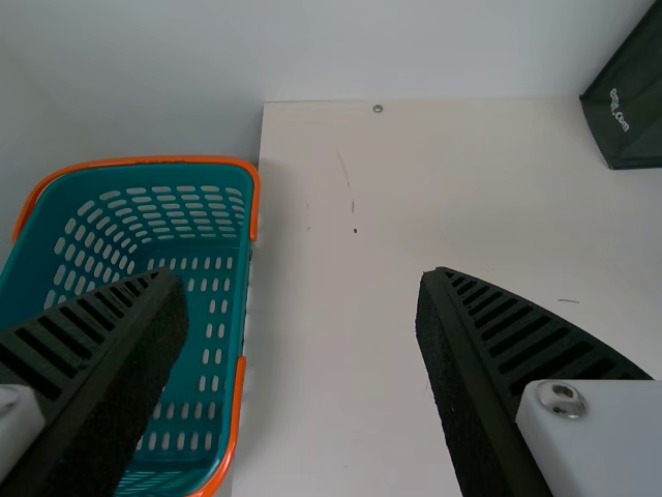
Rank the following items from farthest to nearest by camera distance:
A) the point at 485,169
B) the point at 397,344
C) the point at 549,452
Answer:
the point at 485,169
the point at 397,344
the point at 549,452

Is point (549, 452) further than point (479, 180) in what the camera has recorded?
No

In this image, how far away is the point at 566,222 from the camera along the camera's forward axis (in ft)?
1.623

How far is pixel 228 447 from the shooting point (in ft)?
1.099

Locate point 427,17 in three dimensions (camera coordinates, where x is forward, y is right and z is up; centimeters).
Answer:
(48.9, 11.8, 27.5)

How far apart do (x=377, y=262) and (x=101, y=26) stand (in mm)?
440

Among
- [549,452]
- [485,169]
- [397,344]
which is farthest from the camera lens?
[485,169]

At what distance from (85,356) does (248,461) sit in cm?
35.5

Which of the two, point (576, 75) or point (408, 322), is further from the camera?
point (576, 75)

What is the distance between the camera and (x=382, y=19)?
488mm

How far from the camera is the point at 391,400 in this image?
1.334ft

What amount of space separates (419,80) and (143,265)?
492 mm

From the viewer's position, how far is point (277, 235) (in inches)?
19.49

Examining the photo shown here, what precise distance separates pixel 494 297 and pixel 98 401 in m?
0.090

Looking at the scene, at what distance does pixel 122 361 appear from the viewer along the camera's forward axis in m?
0.081

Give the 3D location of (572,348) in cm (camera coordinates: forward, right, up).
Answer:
(8.2, 5.0, -2.2)

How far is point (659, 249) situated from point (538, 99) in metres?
0.261

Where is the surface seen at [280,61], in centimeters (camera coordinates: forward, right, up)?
(53.7, -6.7, 24.1)

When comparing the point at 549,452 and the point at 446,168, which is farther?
the point at 446,168

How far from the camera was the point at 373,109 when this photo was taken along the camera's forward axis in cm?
58.6

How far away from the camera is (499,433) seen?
0.226 ft

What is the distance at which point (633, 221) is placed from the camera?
1.619 ft

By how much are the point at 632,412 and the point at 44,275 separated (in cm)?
53.2
